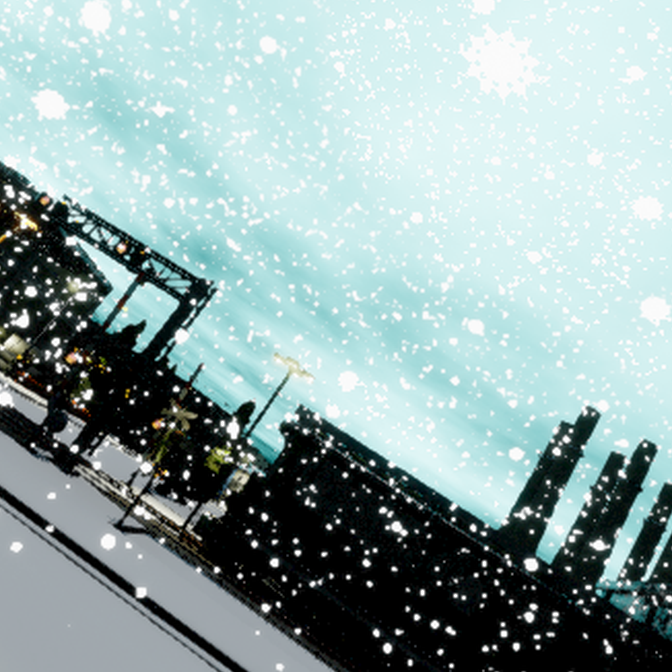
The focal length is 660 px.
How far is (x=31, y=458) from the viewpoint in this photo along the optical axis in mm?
21457

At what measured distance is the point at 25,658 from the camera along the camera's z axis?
7926 mm

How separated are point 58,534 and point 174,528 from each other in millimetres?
15719

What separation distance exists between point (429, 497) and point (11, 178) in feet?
144

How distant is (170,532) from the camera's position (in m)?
26.7

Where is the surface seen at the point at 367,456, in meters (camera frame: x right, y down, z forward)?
(2.13, 8.49, 46.97)

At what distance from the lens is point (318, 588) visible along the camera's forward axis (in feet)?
92.7

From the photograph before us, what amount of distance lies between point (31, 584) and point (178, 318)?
1610 centimetres

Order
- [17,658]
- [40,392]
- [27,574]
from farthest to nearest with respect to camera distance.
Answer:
[40,392], [27,574], [17,658]

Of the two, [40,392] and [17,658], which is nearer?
[17,658]

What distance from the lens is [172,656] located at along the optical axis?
39.7 feet

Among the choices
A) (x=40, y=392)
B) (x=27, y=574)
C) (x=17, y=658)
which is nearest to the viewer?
(x=17, y=658)

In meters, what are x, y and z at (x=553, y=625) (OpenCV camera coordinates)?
(14.11, 18.92, 44.24)

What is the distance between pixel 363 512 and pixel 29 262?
137 feet

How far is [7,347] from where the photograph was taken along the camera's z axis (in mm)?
66596

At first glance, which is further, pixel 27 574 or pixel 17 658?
pixel 27 574

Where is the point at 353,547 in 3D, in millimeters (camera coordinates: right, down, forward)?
(683, 9150, 28930)

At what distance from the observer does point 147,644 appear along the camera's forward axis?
11.8m

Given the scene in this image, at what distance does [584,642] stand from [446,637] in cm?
2119

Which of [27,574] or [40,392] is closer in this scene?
[27,574]

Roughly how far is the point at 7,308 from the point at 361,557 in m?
51.7

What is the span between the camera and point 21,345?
66522 mm

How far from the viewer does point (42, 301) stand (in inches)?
2758
